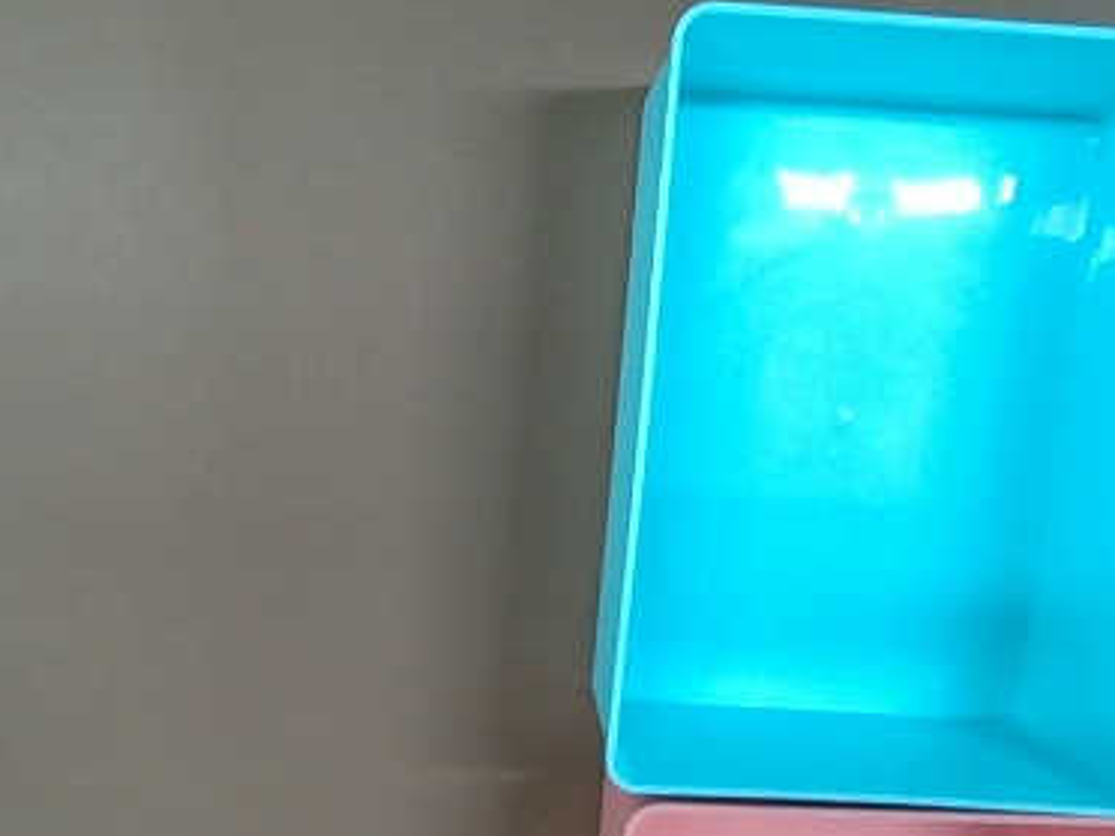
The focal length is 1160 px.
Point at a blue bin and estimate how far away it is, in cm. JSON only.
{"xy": [939, 253], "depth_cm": 55.4}
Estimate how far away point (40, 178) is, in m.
0.55
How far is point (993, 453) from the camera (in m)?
0.57
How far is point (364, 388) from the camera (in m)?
0.56
